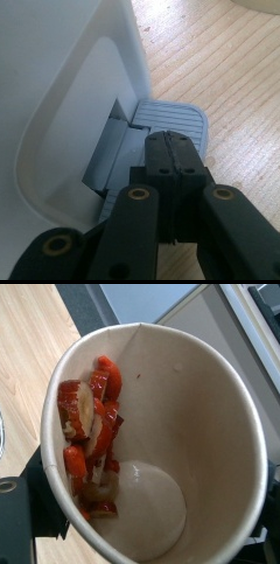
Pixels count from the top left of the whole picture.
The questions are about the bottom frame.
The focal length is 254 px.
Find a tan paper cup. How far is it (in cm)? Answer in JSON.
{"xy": [162, 442], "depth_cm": 14.7}
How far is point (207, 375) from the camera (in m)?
0.098
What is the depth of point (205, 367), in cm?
9.7
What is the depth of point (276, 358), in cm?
118.5
